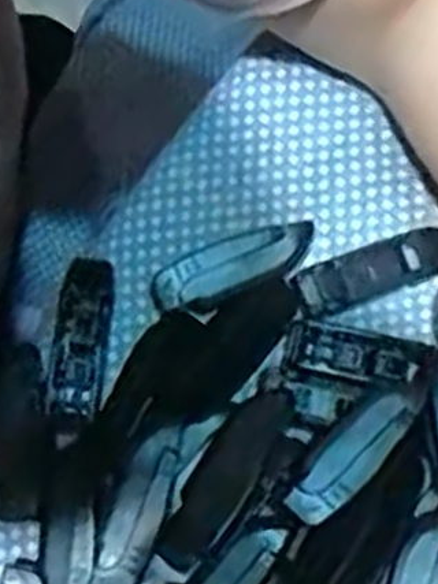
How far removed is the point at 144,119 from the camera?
572mm

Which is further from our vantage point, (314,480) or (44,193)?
(44,193)

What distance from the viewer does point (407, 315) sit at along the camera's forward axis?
13.68 inches

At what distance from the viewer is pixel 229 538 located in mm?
312

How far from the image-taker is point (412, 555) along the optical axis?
30.4cm

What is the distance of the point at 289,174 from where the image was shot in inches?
13.87

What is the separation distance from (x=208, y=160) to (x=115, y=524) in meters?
0.13

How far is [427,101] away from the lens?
0.30 m

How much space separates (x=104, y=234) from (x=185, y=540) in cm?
10.6

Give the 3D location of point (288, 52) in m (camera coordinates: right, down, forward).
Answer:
(0.024, -0.084, 0.362)

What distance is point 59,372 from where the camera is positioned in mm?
326

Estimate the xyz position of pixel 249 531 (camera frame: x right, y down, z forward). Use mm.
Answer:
(9, 73, 313)

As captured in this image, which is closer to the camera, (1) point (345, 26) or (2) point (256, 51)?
(1) point (345, 26)

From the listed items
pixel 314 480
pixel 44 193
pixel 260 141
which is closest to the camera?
pixel 314 480

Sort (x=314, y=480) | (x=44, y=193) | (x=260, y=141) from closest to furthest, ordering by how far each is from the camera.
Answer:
(x=314, y=480) → (x=260, y=141) → (x=44, y=193)

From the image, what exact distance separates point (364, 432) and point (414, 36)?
0.379 ft

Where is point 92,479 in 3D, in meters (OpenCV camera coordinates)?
(-0.041, 0.061, 0.329)

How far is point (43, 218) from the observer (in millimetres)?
560

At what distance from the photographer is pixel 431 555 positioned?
0.30m

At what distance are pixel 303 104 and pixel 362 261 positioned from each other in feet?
0.21

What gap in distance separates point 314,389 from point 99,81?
0.31 m

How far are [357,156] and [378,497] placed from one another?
116 mm

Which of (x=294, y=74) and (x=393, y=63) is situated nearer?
(x=393, y=63)
